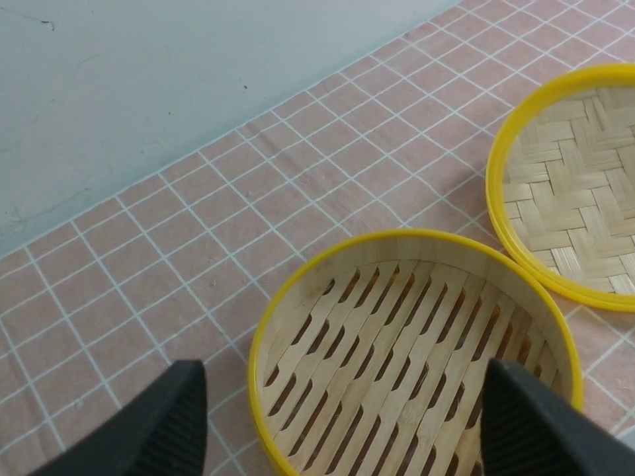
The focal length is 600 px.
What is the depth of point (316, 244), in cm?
55.9
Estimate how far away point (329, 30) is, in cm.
68.1
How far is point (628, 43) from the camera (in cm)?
70.0
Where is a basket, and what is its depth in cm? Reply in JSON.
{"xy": [423, 236], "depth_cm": 48.7}
